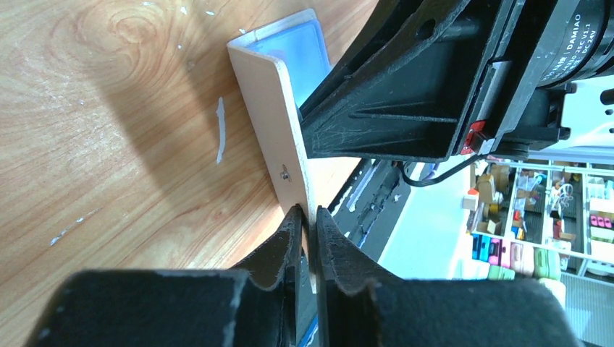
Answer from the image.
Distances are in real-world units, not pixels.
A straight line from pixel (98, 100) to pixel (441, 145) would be 15.1 centimeters long.
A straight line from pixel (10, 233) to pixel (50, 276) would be 2.0 centimeters long.
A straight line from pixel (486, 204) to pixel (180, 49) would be 501.6 centimeters long.
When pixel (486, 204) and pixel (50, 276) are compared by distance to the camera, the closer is pixel (50, 276).
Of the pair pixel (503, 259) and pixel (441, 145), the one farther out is pixel (503, 259).
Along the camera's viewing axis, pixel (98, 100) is 11.5 centimeters out.
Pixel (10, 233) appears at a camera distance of 10.0 centimeters.
